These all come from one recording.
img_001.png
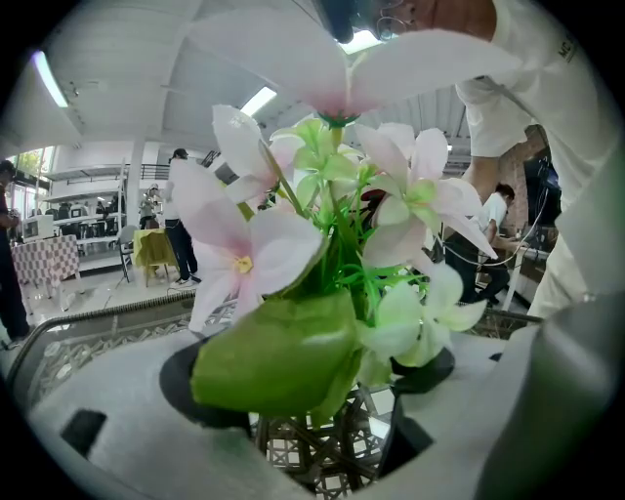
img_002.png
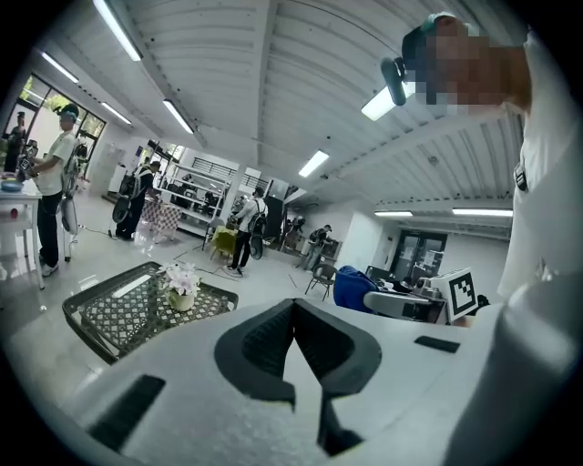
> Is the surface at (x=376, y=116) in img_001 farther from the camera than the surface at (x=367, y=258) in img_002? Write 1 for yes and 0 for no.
0
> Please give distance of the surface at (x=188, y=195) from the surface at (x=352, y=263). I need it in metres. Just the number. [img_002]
5.43
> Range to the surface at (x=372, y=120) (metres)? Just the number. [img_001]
2.23
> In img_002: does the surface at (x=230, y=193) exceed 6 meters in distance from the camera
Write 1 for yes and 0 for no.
0
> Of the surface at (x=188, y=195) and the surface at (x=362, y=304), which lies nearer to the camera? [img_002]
surface at (x=362, y=304)
